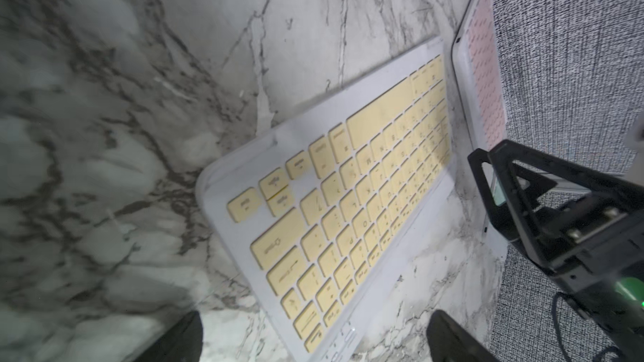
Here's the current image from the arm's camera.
* **alignment offset from the gripper's centerline to the keypad seen at (x=330, y=228):** 0.012 m right, then 0.004 m up
* **fingertip plane to the keypad seen at (x=330, y=228):** 0.054 m
